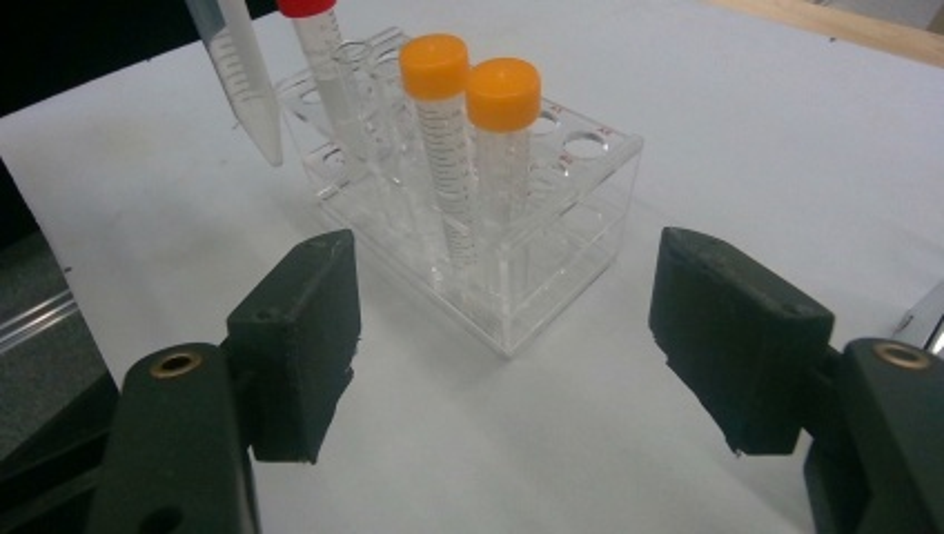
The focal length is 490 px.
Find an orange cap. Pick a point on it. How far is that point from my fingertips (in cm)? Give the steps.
Where the fingertips would meet: pixel (509, 295), depth: about 11.2 cm
Orange cap: pixel (435, 54), depth: about 14.0 cm
Ahead = object depth - fingertip depth = 14.0 - 11.2 = 2.8 cm
Right of the fingertips: about -1.9 cm
Down from the fingertips: about -6.8 cm
Total distance = sqrt(ahead^2 + right^2 + down^2) = sqrt(2.8^2 + (-1.9)^2 + (-6.8)^2) = 7.6 cm
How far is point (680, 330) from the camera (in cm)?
9.3
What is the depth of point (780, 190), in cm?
26.6
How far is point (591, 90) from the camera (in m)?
0.340
